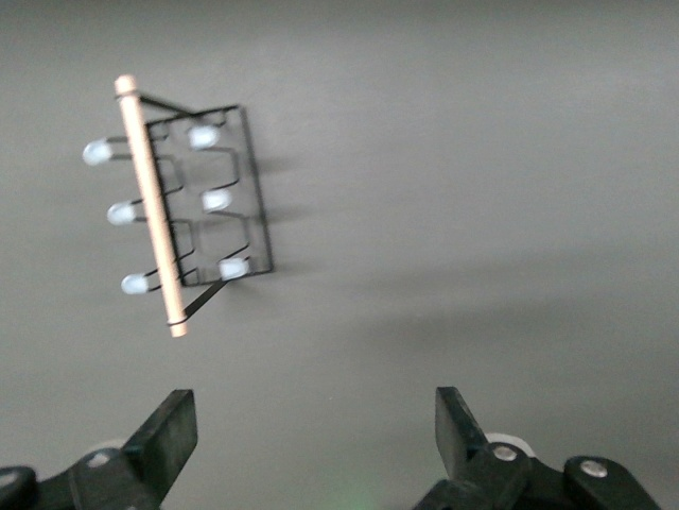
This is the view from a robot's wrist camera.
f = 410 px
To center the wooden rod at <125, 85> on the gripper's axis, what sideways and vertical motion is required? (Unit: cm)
Left: 18.8 centimetres; up: 20.2 centimetres
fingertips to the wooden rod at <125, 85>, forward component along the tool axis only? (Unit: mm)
Around 227 millimetres
